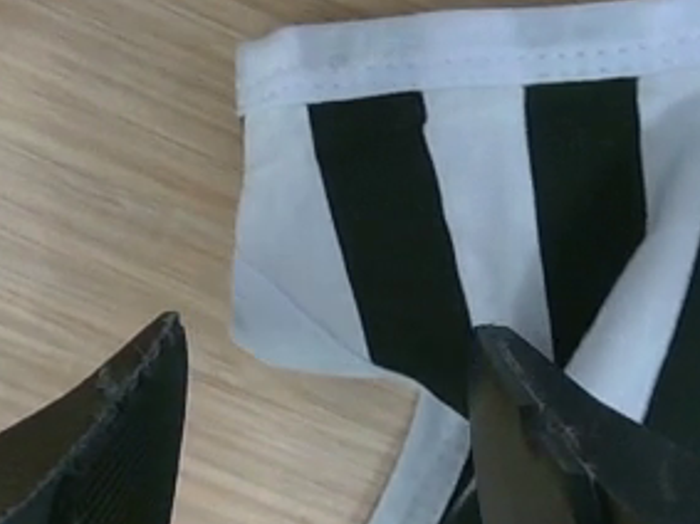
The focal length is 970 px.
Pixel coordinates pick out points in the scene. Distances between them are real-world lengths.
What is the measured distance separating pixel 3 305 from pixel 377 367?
2.80 inches

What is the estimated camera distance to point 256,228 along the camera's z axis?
0.575 feet

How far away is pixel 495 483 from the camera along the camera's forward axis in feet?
0.411

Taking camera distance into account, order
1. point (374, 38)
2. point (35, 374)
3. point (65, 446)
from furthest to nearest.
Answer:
point (35, 374), point (374, 38), point (65, 446)

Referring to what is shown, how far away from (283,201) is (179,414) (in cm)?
4.8

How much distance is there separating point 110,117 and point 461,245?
6.7cm

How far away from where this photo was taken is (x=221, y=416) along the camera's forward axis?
188 mm

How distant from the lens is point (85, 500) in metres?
0.088

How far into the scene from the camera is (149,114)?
17.2 cm

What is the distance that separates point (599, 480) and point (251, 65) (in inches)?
4.12

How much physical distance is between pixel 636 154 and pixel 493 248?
0.030m

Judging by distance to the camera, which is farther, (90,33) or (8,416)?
(8,416)

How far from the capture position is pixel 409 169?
0.557ft

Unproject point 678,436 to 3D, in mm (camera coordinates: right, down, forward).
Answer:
(57, 30, 169)

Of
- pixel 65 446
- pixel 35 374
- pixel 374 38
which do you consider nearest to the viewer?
pixel 65 446

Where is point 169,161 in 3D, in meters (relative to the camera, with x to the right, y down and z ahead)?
(-0.032, -0.018, 0.174)

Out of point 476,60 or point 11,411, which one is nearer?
point 476,60

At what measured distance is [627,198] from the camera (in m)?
0.170

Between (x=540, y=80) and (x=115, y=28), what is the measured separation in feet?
0.244

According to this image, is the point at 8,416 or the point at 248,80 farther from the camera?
the point at 8,416

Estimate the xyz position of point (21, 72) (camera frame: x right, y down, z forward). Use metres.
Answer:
(-0.058, -0.034, 0.171)

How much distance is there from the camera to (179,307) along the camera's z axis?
18.2cm

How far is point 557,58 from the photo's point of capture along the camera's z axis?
0.540 ft
